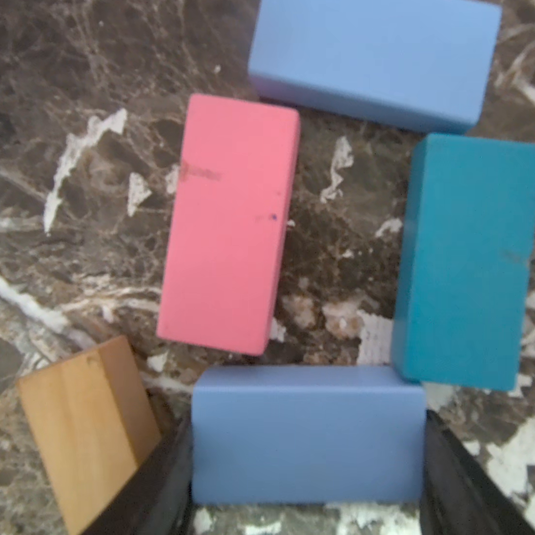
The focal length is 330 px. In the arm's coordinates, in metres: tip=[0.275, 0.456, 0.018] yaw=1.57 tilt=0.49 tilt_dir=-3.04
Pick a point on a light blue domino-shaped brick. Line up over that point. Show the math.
Light blue domino-shaped brick: at (307, 436)
Going straight down, the gripper lands at: (308, 430)
Gap right in the image ≈ 0.000 m
Gap up in the image ≈ 0.004 m
Image right, in the arm's axes = (cos(yaw), sin(yaw)) = (cos(1.57), sin(1.57)) = (0.001, 1.000)
Image up, in the arm's axes = (-sin(yaw), cos(yaw)) = (-1.000, 0.001)
Move = gap right · image right + gap up · image up = 0.000 · (0.001, 1.000) + 0.004 · (-1.000, 0.001) = (-0.004, 0.000) m
New position = tip + move = (0.275, 0.456) + (-0.004, 0.000) = (0.271, 0.456) m
Distance to move = √((-0.004)² + 0.000²) = 0.004 m
Lined up already (within 0.02 m)? 0.004 < 0.02, so yes
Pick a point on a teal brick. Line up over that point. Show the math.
Teal brick: at (468, 262)
Going straight down, the gripper lands at: (308, 430)
Gap right in the image ≈ 0.042 m
Gap up in the image ≈ 0.046 m
Image right, in the arm's axes = (cos(yaw), sin(yaw)) = (cos(1.57), sin(1.57)) = (0.001, 1.000)
Image up, in the arm's axes = (-sin(yaw), cos(yaw)) = (-1.000, 0.001)
Move = gap right · image right + gap up · image up = 0.042 · (0.001, 1.000) + 0.046 · (-1.000, 0.001) = (-0.046, 0.042) m
New position = tip + move = (0.275, 0.456) + (-0.046, 0.042) = (0.229, 0.498) m
Distance to move = √((-0.046)² + 0.042²) = 0.062 m
Lined up already (within 0.02 m)? 0.062 ≥ 0.02, so no
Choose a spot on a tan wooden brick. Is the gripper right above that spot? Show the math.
Tan wooden brick: at (86, 430)
Going straight down, the gripper lands at: (308, 430)
Gap right in the image ≈ -0.059 m
Gap up in the image ≈ 0.003 m
Image right, in the arm's axes = (cos(yaw), sin(yaw)) = (cos(1.57), sin(1.57)) = (0.001, 1.000)
Image up, in the arm's axes = (-sin(yaw), cos(yaw)) = (-1.000, 0.001)
Move = gap right · image right + gap up · image up = -0.059 · (0.001, 1.000) + 0.003 · (-1.000, 0.001) = (-0.003, -0.059) m
New position = tip + move = (0.275, 0.456) + (-0.003, -0.059) = (0.272, 0.397) m
Distance to move = √((-0.003)² + (-0.059)²) = 0.059 m
Lined up (within 0.02 m)? 0.059 ≥ 0.02, so no
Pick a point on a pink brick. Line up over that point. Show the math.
Pink brick: at (227, 223)
Going straight down, the gripper lands at: (308, 430)
Gap right in the image ≈ -0.020 m
Gap up in the image ≈ 0.055 m
Image right, in the arm's axes = (cos(yaw), sin(yaw)) = (cos(1.57), sin(1.57)) = (0.001, 1.000)
Image up, in the arm's axes = (-sin(yaw), cos(yaw)) = (-1.000, 0.001)
Move = gap right · image right + gap up · image up = -0.020 · (0.001, 1.000) + 0.055 · (-1.000, 0.001) = (-0.055, -0.020) m
New position = tip + move = (0.275, 0.456) + (-0.055, -0.020) = (0.220, 0.436) m
Distance to move = √((-0.055)² + (-0.020)²) = 0.059 m
Lined up already (within 0.02 m)? 0.059 ≥ 0.02, so no
